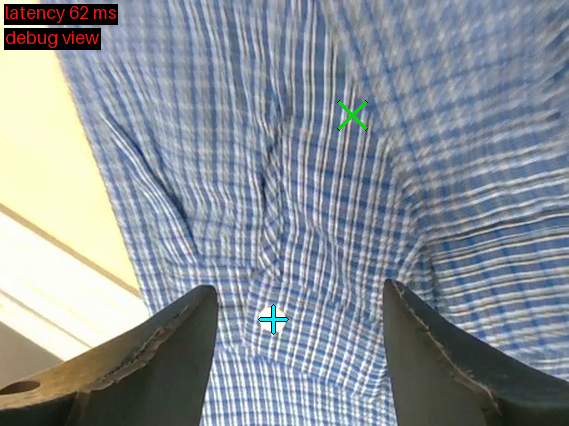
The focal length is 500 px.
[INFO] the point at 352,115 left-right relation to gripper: Right
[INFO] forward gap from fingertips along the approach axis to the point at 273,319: 1.9 in
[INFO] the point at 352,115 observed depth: 7.5 in
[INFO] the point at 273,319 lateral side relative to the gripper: Left
